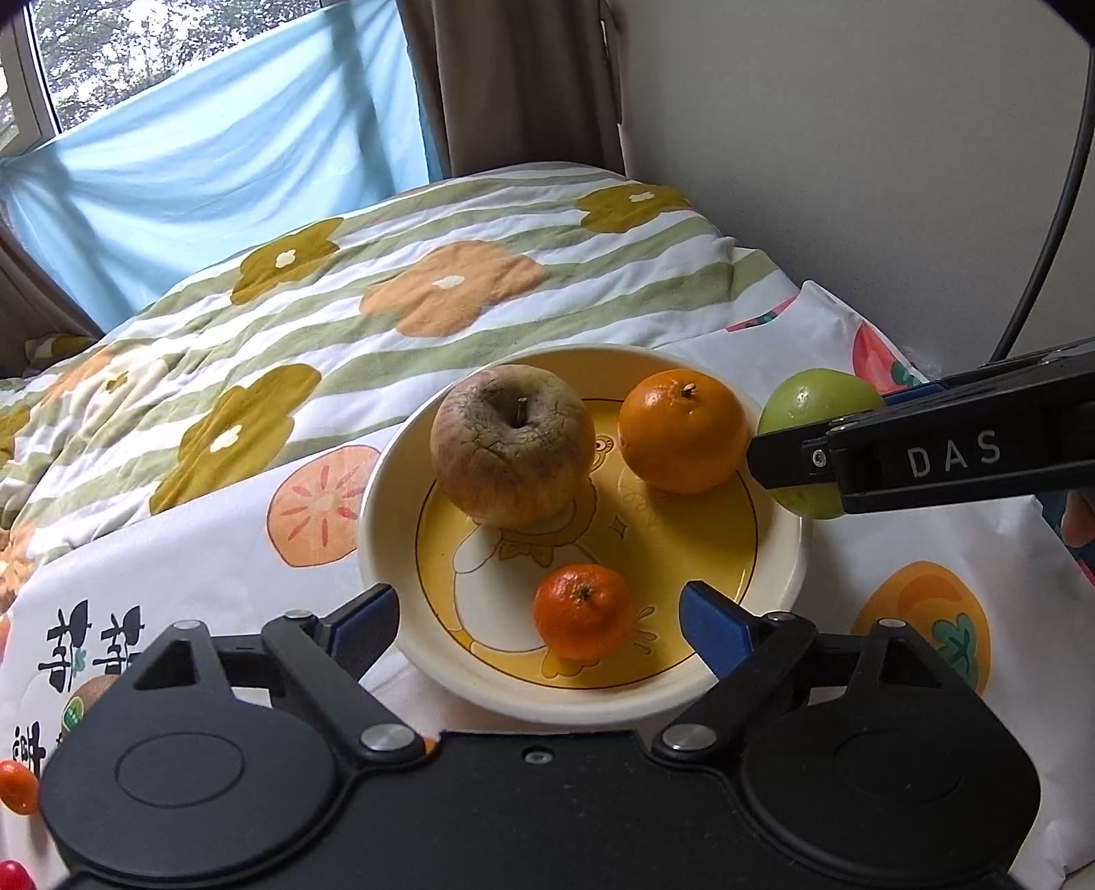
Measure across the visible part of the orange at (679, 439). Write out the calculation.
Actual size ≈ 5.6 cm
Edge pixels: (661, 489), (703, 373)
Size in pixels = sqrt((703 - 661)^2 + (489 - 373)^2) = 123 px
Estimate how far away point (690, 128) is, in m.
0.903
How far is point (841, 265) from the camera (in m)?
0.725
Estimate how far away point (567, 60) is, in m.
1.004
